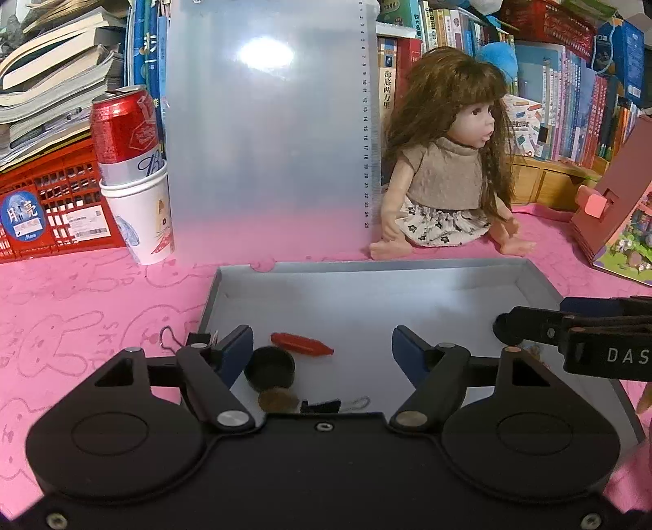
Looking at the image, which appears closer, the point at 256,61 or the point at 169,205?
the point at 256,61

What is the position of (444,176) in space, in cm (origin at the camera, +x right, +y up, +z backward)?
(13.5, 9.0, -31.5)

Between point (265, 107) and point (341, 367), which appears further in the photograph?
point (265, 107)

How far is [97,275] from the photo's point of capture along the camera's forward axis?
0.883 ft

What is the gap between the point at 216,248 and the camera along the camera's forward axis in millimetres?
301

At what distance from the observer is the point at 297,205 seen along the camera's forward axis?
1.014 ft

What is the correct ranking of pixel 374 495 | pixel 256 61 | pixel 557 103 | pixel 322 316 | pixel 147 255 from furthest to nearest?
pixel 557 103 > pixel 147 255 > pixel 256 61 > pixel 322 316 > pixel 374 495

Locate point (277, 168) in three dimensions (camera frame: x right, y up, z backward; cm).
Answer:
(-4.8, 8.9, -29.6)

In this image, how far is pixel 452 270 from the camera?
0.851ft

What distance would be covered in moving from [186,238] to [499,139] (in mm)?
371

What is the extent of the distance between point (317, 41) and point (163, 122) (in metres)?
0.179

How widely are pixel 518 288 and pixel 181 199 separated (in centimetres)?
36.2

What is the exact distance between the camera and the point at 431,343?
21.7 centimetres

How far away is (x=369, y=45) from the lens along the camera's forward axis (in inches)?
10.47

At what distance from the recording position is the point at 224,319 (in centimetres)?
22.4

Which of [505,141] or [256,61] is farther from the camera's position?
[505,141]

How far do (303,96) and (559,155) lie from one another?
1.675ft

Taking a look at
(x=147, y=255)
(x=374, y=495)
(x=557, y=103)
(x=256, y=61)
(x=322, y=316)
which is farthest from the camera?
(x=557, y=103)

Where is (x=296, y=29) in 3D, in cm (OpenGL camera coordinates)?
(-2.9, 23.4, -25.0)

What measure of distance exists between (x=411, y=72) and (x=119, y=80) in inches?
12.53

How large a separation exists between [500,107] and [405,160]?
13.9 centimetres

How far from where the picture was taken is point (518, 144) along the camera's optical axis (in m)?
0.392

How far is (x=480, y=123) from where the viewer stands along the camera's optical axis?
0.869ft
